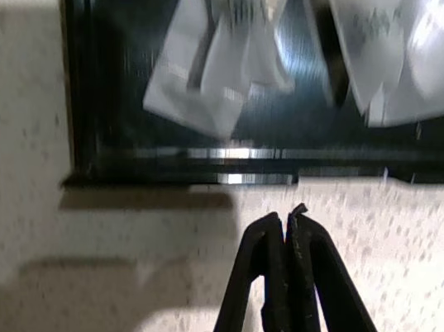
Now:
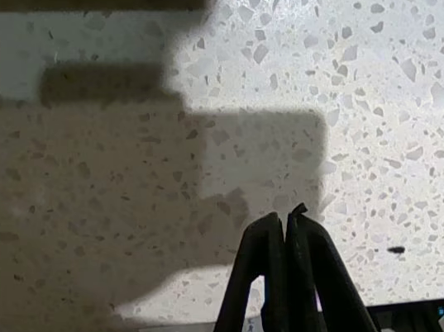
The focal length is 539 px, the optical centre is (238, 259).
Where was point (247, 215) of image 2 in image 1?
out of view
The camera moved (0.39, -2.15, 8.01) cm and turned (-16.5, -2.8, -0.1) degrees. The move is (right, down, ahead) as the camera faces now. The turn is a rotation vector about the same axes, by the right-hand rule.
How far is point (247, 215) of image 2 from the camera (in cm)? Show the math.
Same point in image 1: out of view, so can't triangulate
Estimated depth ≈ 18.6 cm
